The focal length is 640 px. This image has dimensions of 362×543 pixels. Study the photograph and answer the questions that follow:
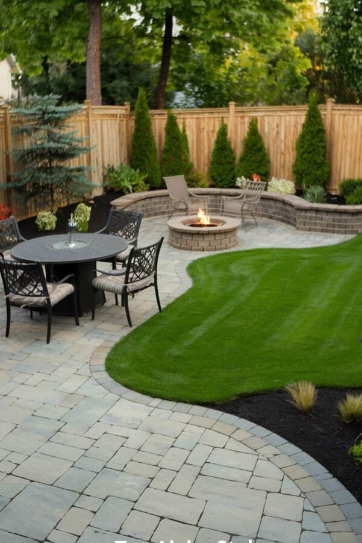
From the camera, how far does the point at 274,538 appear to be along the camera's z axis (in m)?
4.27

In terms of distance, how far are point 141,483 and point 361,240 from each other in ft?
30.1

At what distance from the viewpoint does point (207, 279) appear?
10.4 metres

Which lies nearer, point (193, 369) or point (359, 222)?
point (193, 369)

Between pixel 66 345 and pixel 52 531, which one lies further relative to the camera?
pixel 66 345

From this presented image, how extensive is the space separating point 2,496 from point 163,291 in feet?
17.3

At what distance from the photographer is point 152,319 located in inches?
336

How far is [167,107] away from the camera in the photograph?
24025 mm

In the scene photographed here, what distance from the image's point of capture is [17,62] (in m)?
22.7

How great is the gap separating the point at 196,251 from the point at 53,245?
12.9 ft

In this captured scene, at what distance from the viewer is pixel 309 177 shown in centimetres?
1617

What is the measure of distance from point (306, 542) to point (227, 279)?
6356 mm

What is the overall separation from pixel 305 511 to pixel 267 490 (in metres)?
0.36

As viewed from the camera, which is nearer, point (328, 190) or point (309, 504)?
point (309, 504)

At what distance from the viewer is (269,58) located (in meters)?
25.4

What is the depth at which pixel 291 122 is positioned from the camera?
1675 cm

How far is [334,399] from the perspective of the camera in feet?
20.1

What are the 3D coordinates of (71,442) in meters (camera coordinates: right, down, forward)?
(-0.94, 1.47, 5.53)

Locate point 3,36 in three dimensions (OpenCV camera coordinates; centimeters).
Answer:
(-608, -803, 2167)

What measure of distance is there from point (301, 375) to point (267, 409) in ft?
2.58

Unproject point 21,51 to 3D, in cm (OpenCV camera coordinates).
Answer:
(-551, -762, 2199)

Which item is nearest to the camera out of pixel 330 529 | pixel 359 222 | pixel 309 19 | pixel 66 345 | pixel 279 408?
pixel 330 529

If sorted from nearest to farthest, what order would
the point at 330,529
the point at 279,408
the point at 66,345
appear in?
the point at 330,529 < the point at 279,408 < the point at 66,345
